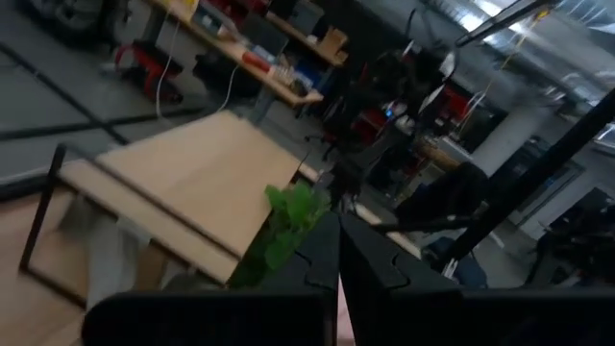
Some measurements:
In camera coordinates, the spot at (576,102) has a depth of 4.27 meters.
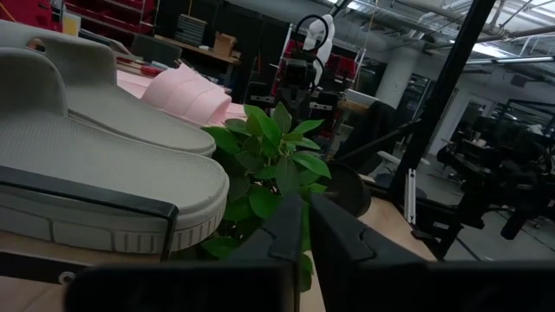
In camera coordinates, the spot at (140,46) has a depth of 2.89 meters.
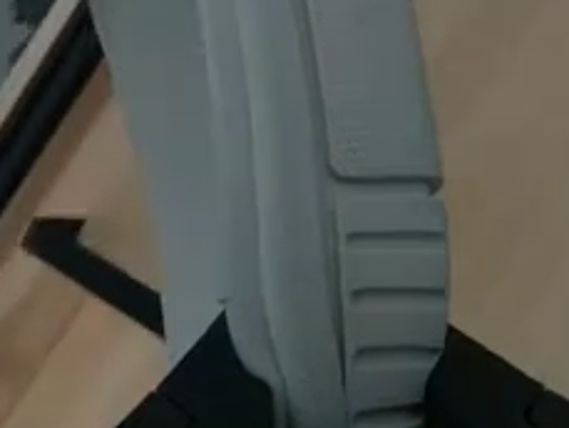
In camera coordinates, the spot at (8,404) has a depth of 0.44 meters.
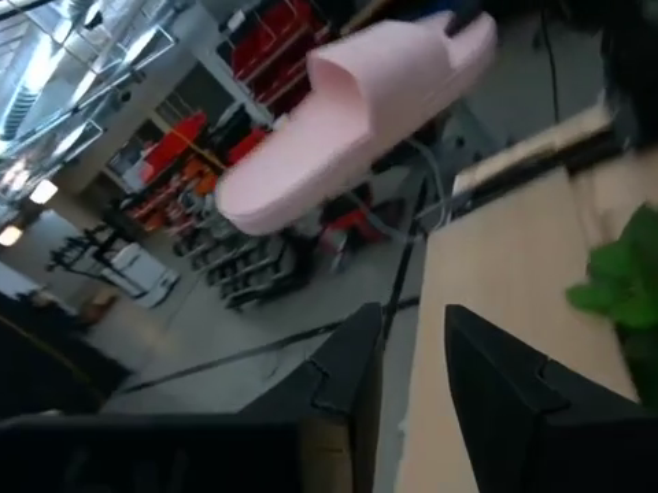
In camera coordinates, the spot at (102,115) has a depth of 5.08 meters.
